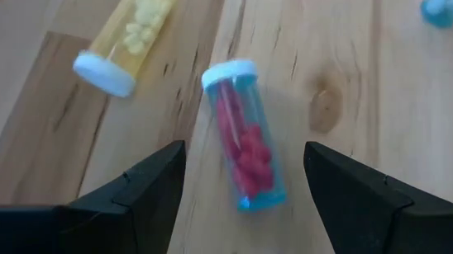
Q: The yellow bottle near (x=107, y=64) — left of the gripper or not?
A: yes
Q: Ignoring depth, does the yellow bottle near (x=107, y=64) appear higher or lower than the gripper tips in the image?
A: The yellow bottle near (x=107, y=64) is higher in the image.
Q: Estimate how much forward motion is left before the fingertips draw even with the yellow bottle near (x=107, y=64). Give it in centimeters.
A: Looks like 1.7 centimeters.
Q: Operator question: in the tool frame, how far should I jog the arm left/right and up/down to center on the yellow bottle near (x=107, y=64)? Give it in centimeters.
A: Move the gripper 6.1 centimeters to the left and 3.4 centimeters up.
